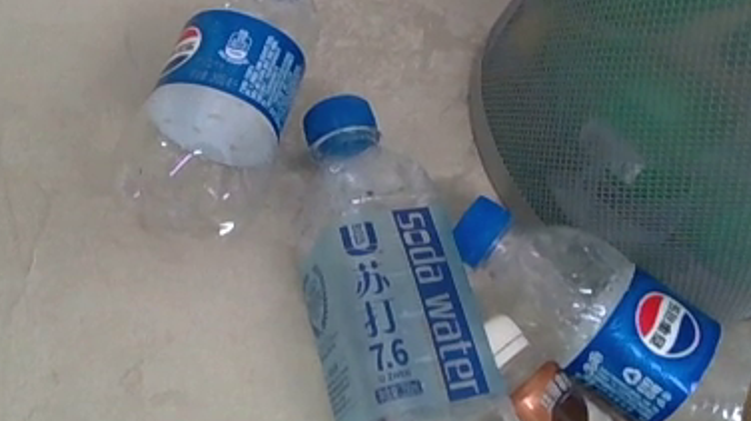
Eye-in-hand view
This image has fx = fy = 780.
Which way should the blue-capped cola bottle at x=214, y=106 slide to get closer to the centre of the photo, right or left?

right

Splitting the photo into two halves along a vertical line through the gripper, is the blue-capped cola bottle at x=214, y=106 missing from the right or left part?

right

